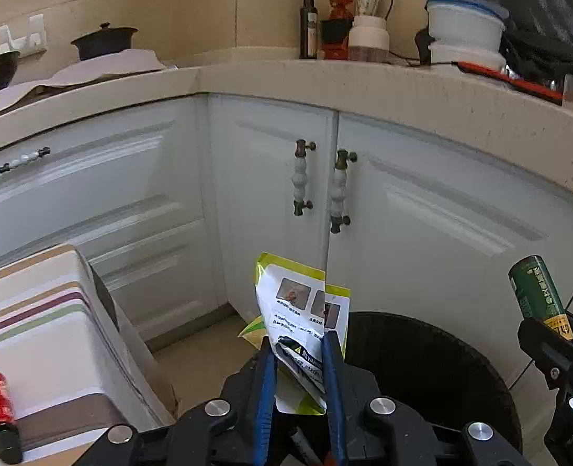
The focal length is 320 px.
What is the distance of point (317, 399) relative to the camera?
0.10 metres

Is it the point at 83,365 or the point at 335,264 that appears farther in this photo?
the point at 335,264

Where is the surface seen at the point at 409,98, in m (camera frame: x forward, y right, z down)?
(0.278, 0.118, -0.134)

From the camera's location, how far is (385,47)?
71.3cm

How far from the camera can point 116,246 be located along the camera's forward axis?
0.68m

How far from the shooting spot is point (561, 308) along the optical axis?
0.369ft

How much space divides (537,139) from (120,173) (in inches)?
27.84

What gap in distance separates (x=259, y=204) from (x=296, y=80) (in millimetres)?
280

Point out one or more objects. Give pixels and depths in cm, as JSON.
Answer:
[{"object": "striped table", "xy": [49, 334], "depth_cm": 20.5}, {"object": "black trash bin", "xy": [441, 360], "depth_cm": 29.8}, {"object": "stone counter", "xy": [452, 109], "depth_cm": 24.5}]

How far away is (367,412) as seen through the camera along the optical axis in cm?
6.9

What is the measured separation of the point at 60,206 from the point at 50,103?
0.22 metres

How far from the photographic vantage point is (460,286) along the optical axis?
32.3cm

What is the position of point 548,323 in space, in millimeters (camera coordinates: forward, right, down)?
(111, 125, 40)

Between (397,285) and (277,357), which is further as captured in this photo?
(397,285)

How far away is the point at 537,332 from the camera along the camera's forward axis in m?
0.11

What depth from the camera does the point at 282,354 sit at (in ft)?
0.34

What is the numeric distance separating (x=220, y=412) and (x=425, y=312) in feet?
1.20

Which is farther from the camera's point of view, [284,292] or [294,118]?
[294,118]
